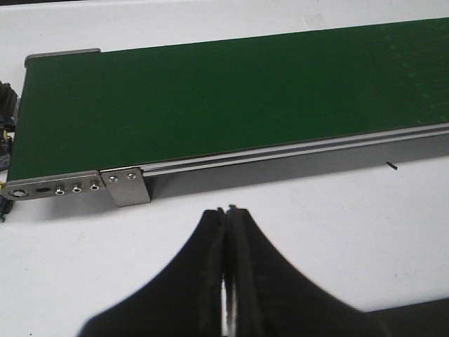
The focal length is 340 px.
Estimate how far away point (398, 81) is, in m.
0.37
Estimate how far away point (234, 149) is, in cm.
31.4
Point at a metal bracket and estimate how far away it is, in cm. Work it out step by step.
Pixel: (125, 184)
Opposite edges: (107, 189), (145, 183)
Size in the image = √((145 - 107)² + (189 - 183)²) = 38 px
Real size ≈ 3.4 cm
Distance = focal length · real size / size in the image = 340 · 3.4 / 38 = 30.4 cm
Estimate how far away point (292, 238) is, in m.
0.34
